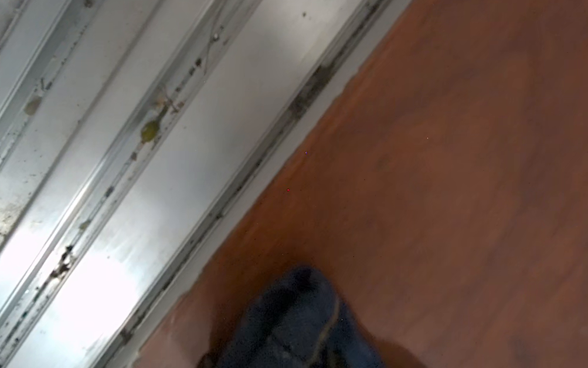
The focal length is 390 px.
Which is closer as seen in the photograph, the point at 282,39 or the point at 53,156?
the point at 282,39

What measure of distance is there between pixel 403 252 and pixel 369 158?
0.023m

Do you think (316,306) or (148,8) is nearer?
(316,306)

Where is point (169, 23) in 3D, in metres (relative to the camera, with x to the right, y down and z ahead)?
(-0.034, -0.040, 0.101)

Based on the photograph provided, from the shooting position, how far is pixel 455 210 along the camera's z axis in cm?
9.5

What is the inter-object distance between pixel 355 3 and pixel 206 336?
0.085m

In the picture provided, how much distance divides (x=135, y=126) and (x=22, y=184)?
0.059 metres

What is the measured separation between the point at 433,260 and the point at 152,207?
0.243ft

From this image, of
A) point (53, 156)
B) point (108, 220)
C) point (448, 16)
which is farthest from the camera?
point (53, 156)

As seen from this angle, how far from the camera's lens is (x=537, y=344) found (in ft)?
0.351

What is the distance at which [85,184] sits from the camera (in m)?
0.111

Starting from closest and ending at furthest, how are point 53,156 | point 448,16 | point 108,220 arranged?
1. point 448,16
2. point 108,220
3. point 53,156

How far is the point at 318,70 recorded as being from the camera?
0.328 feet

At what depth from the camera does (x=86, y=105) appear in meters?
0.127

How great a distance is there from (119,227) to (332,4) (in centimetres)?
8.1

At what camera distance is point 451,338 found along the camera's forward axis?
0.105m

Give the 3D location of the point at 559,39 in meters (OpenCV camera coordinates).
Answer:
(0.057, -0.029, 0.085)

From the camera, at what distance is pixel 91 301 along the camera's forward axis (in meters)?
0.115

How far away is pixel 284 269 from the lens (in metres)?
0.096

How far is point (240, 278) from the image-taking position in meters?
0.095

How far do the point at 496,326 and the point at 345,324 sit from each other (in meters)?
0.039

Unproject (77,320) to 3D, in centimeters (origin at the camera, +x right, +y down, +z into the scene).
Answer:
(-6.4, 3.7, 11.6)

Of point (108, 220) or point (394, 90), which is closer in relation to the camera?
point (394, 90)
